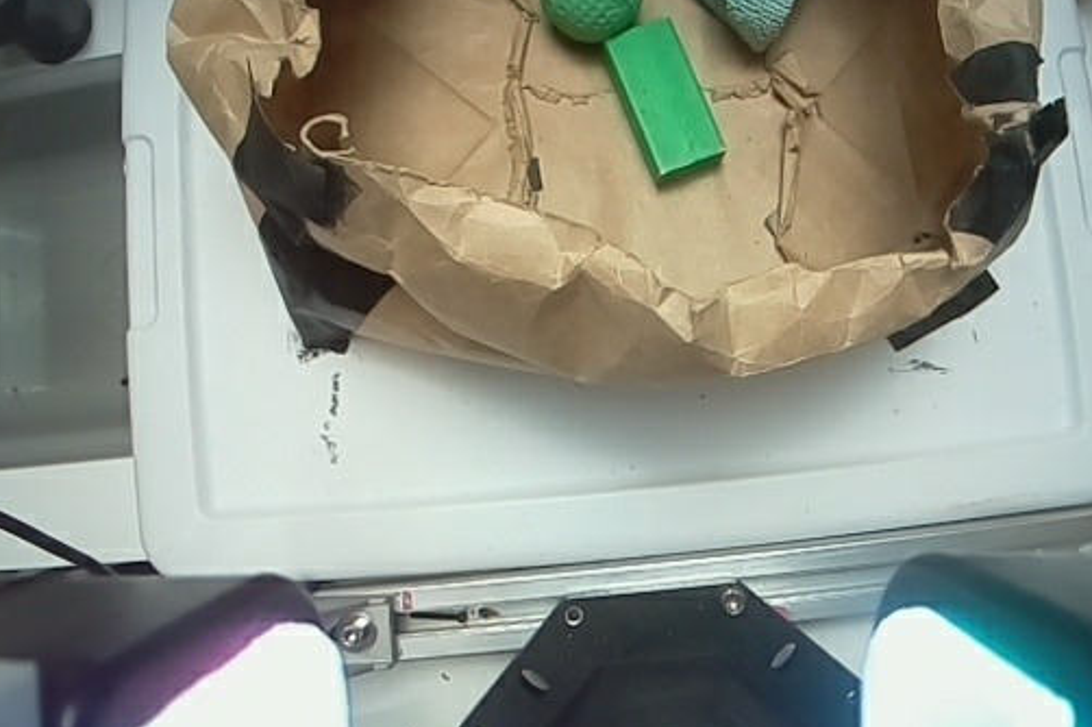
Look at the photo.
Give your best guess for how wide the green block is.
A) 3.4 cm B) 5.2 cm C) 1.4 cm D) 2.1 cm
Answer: A
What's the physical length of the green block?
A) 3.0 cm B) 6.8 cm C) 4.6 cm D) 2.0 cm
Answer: B
